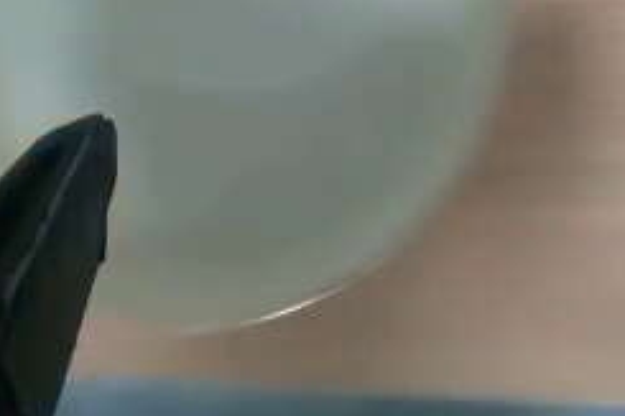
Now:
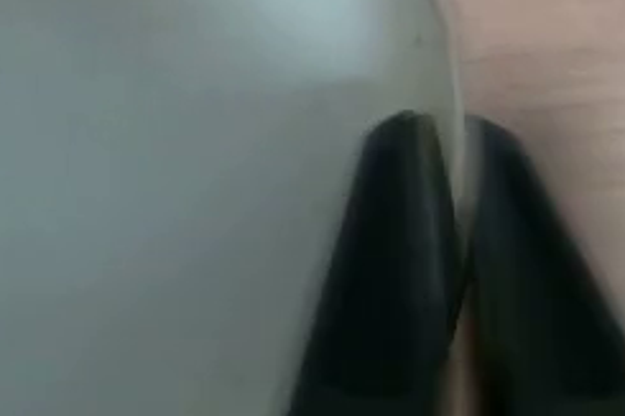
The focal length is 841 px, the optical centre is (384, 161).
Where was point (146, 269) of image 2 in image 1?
[326, 133]
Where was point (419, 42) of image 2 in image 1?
out of view
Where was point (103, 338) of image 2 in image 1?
[297, 175]
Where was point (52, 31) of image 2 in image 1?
out of view
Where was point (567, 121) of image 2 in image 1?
[606, 46]
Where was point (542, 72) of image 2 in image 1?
[591, 14]
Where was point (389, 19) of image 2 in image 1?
out of view
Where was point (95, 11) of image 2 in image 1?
out of view
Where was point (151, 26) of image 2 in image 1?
out of view
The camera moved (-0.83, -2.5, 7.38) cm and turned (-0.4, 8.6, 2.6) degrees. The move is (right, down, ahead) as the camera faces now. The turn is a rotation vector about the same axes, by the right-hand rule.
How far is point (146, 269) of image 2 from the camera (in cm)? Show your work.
In image 1: (326, 133)
Lens distortion: small
Corrected for the turn = (326, 133) rotated by (0.4, -8.6, -2.6) degrees = (195, 132)
Disparity in y = 132 - 269 = -137 px
Pixels from centre = 132 - 161 = -29 px
Depth = (focal length * move down - pixels from centre * move ahead) / disparity = (841 * (-2.5) - (-29) * 7.38) / (-137) = (-2102.5 - (-214.02)) / (-137) = -1888.48 / (-137) = 13.8 cm
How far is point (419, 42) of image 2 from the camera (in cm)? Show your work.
In image 1: out of view, so can't triangulate
Estimated depth: about 13.9 cm
